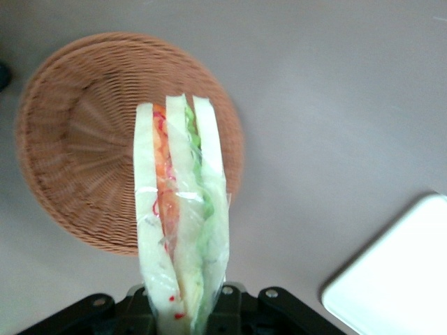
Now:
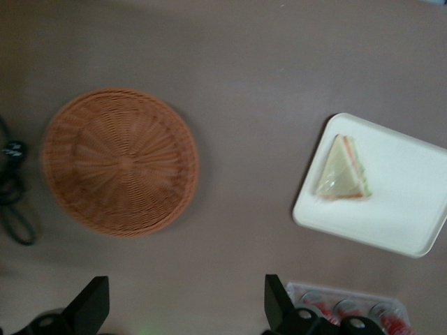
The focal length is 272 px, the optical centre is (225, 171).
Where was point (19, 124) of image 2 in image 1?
[11, 40]
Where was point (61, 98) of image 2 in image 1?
[82, 27]
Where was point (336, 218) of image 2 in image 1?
[376, 318]
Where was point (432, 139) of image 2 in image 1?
out of view
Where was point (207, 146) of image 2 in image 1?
[254, 169]
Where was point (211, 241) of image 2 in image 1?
hidden
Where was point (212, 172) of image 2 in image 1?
[246, 205]
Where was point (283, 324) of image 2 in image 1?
on the gripper
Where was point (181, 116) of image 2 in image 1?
[237, 116]
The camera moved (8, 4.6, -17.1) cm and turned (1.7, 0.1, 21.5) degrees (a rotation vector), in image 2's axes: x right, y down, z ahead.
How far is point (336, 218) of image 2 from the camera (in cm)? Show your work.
Same point in image 1: (376, 318)
Lens distortion: small
Without the rotation = (376, 318) rotated by (-1.7, -0.1, -21.5) degrees = (423, 261)
Disparity in x = 423 - 336 = 87 px
Pixels from centre = 423 - 225 = 198 px
Depth = (focal length · move right - pixels from centre · move ahead) / disparity = (272 · 8 - 198 · (-17.1)) / 87 = (2176 - (-3385.8)) / 87 = 5561.8 / 87 = 63.9 cm
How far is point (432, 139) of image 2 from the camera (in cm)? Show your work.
Same point in image 1: out of view, so can't triangulate
Estimated depth ≈ 62.1 cm
